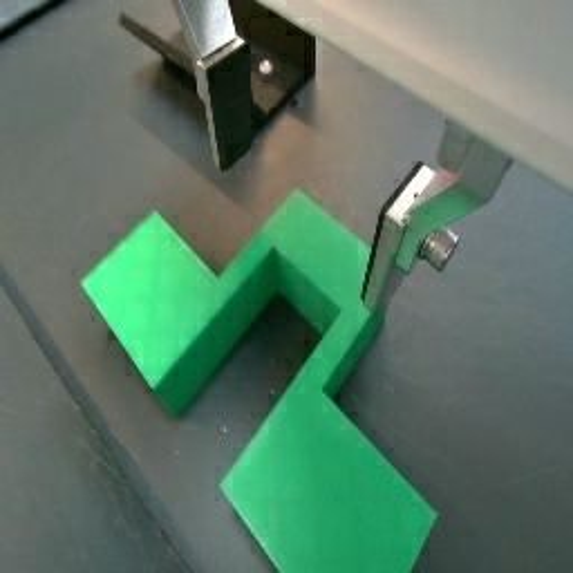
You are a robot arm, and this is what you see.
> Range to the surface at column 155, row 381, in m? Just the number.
0.14
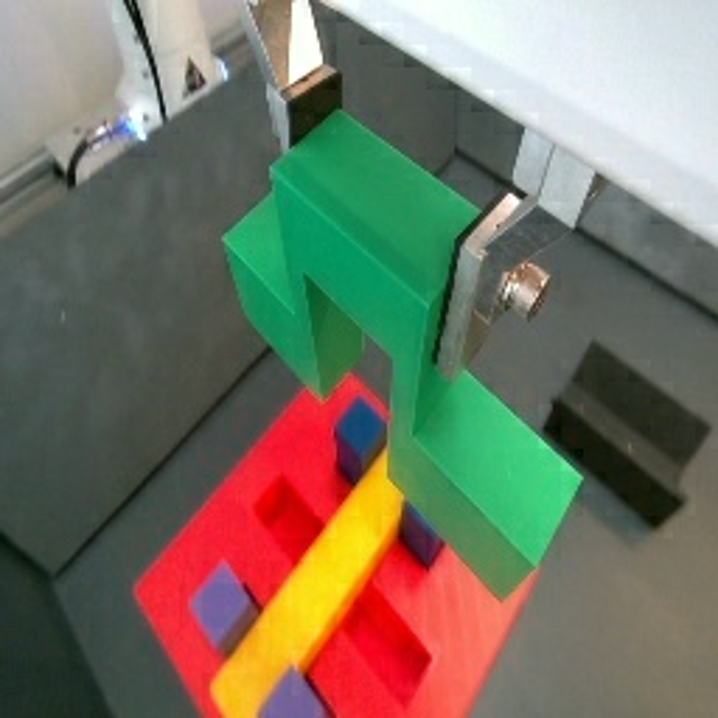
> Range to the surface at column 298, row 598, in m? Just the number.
0.31
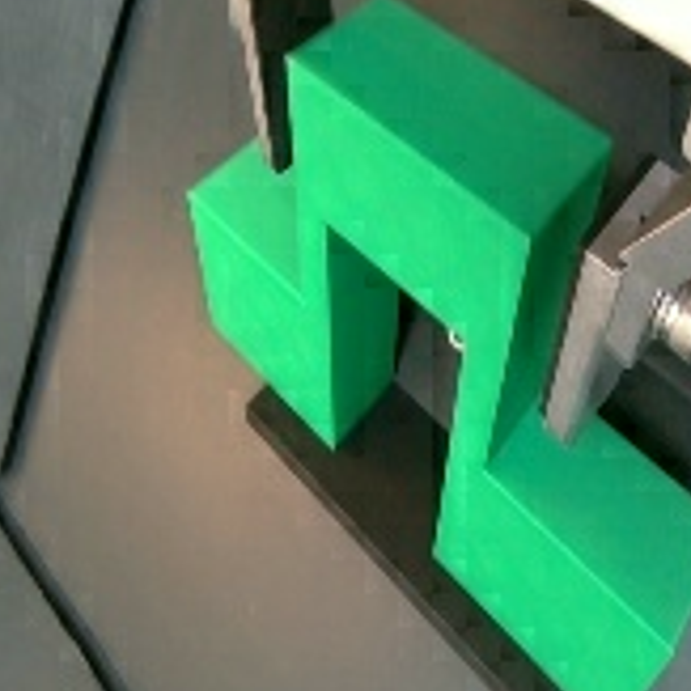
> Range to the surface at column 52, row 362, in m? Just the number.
0.34
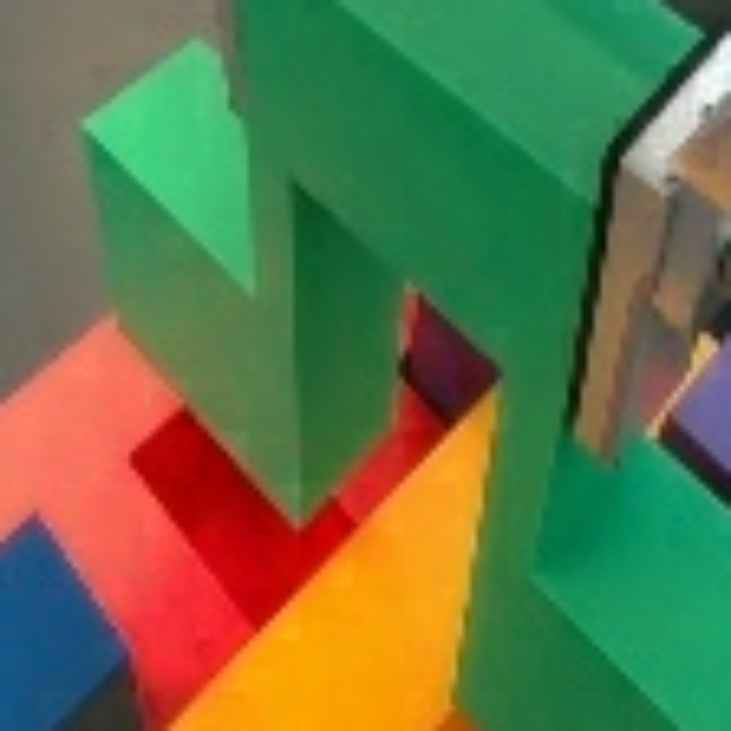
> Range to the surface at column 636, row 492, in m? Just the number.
0.16
